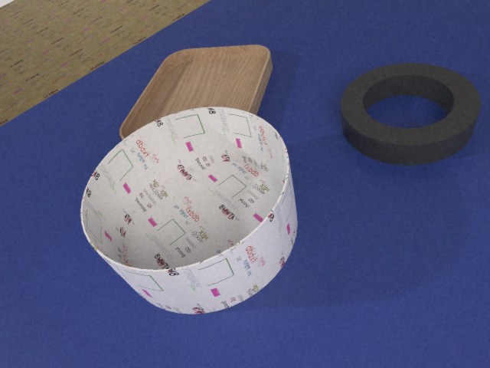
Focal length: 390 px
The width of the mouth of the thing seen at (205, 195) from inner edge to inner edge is 0.153 m.
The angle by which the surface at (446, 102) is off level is 90 deg.
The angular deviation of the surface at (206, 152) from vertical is 2 deg.
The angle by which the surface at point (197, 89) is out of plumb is 90 deg.
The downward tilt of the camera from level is 47 deg.
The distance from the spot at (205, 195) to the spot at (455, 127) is 0.217 m.
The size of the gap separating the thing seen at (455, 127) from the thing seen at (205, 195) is 0.074 m.
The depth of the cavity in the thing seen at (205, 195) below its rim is 0.064 m.
